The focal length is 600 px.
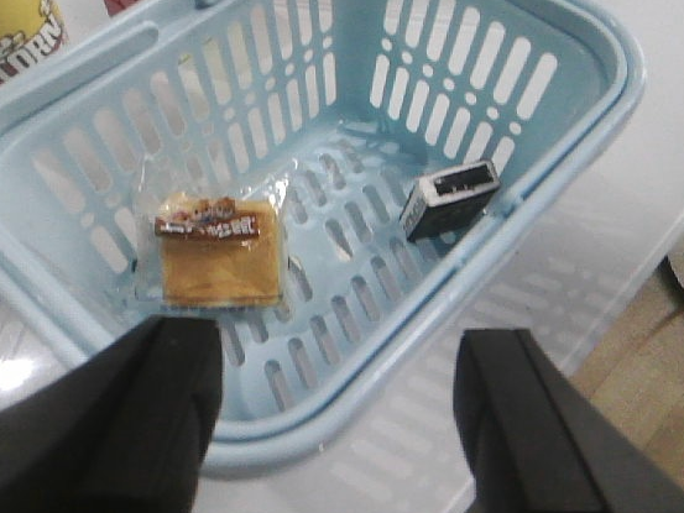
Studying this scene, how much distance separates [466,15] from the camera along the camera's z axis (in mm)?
449

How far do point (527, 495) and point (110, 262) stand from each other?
1.245 ft

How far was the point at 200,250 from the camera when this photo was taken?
1.239 feet

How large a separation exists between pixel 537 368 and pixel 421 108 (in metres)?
0.41

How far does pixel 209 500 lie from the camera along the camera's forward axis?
38.3 cm

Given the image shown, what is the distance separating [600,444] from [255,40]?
1.152 ft

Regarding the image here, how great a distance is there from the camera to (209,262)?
383 millimetres

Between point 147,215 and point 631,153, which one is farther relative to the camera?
point 631,153

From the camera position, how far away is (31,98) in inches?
11.48

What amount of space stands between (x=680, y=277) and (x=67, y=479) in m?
1.43

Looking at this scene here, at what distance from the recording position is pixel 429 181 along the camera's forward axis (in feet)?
1.29

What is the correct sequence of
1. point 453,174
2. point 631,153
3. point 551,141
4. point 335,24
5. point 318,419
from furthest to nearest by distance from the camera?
1. point 631,153
2. point 335,24
3. point 453,174
4. point 551,141
5. point 318,419

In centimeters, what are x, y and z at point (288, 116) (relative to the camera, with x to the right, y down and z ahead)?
(-4.1, -10.7, 46.0)

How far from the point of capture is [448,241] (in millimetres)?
454

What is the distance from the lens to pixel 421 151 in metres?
0.49

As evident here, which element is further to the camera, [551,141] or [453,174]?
[453,174]

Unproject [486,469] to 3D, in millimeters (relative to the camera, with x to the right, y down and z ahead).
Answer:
(22, 32, 95)

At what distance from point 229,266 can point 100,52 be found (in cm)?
14.6

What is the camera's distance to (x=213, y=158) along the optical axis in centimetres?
42.1

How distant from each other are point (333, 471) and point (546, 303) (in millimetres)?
194

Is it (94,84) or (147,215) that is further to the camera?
(147,215)

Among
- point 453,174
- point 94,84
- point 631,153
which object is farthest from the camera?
point 631,153

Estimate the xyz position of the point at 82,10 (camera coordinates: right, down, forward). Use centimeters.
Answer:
(-24.9, -23.6, 57.6)
